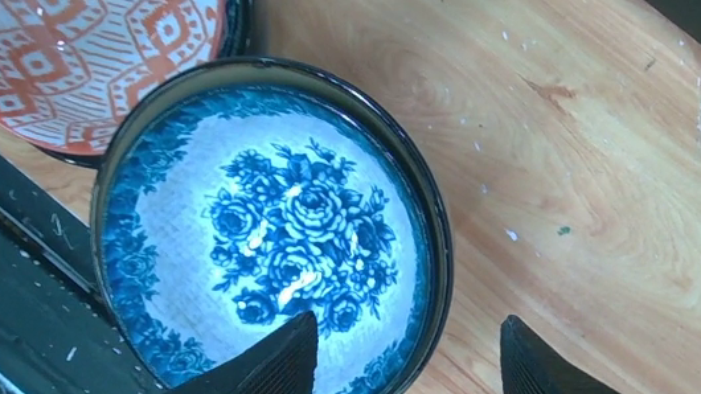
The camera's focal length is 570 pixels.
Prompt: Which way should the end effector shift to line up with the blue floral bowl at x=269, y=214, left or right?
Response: Left

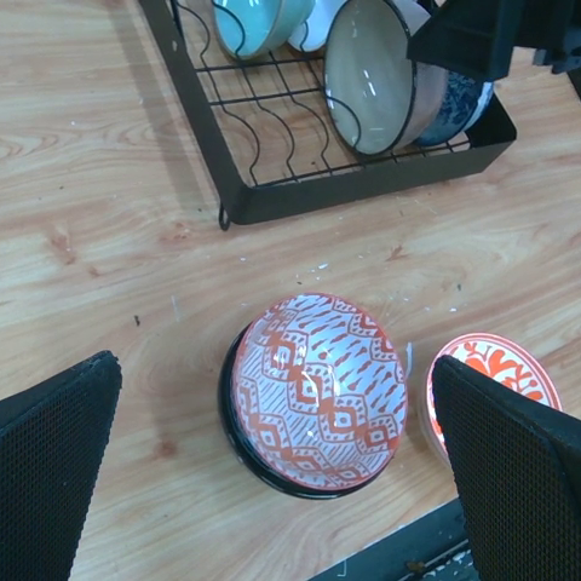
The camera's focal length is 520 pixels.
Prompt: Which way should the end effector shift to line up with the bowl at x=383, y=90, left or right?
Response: Right

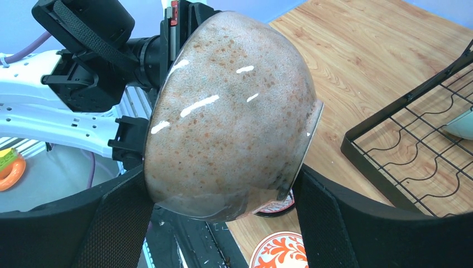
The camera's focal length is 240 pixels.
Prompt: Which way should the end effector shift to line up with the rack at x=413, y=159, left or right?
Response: Right

